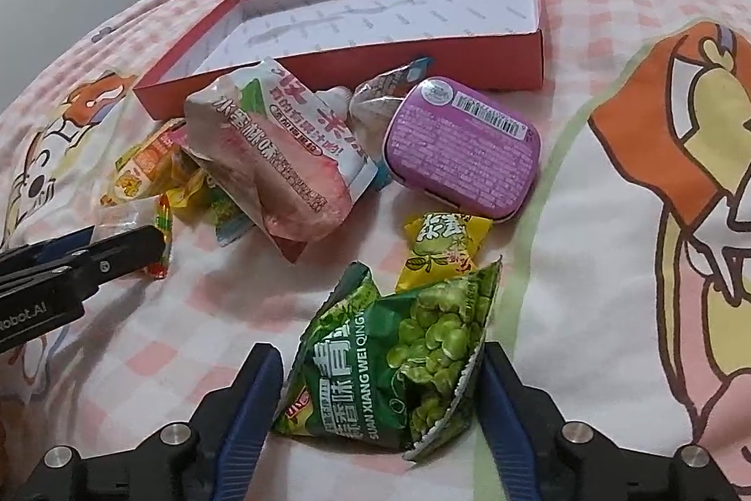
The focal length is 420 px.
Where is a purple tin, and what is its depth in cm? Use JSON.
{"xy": [456, 146], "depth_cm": 15.3}
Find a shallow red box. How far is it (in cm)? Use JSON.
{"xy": [467, 7], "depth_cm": 25.8}
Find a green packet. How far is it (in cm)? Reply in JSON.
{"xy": [384, 371], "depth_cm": 10.2}
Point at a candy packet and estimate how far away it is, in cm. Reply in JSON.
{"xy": [269, 142], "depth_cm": 13.9}
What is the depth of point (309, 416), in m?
0.109
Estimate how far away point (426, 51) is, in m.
0.185
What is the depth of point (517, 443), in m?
0.079
